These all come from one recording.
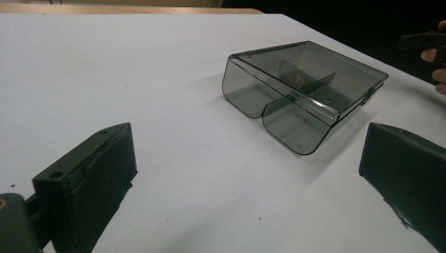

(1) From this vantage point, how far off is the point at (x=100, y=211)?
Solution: ~6.8 cm.
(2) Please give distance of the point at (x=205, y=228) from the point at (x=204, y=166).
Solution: ~5.0 cm.
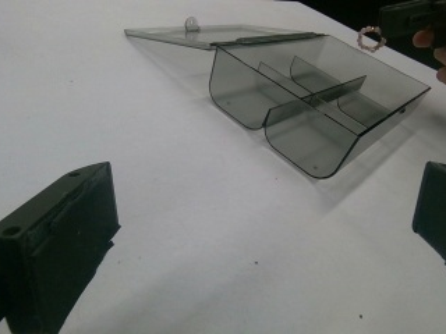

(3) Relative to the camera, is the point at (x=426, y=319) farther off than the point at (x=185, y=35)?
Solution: Nope.
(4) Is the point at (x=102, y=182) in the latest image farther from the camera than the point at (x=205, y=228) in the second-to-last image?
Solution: Nope.
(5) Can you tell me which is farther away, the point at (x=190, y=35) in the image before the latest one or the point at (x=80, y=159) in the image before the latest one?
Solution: The point at (x=190, y=35) in the image before the latest one.
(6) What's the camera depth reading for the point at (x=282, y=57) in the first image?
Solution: ~31.0 cm.
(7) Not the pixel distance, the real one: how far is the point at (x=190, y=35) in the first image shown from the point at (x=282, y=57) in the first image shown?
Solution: ~16.8 cm.
